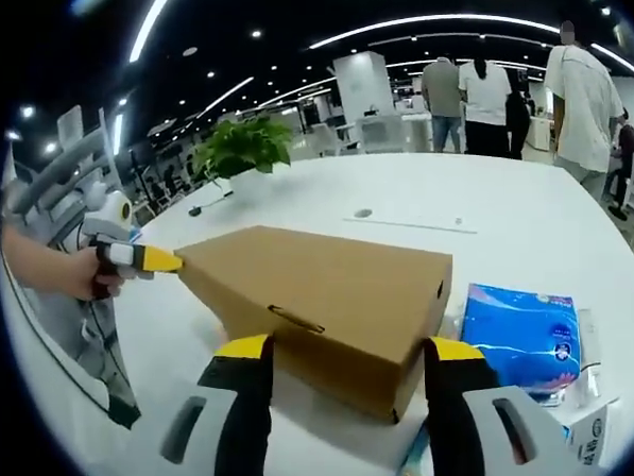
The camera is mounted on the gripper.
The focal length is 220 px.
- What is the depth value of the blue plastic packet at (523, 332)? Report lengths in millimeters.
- 114 mm
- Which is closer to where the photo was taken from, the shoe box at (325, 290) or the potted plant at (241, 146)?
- the shoe box
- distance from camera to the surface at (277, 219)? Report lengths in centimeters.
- 61.0 cm
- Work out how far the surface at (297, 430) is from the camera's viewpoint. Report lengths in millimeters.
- 161 mm
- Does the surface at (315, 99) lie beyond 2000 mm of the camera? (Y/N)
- Y
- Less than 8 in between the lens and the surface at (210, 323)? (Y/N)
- N
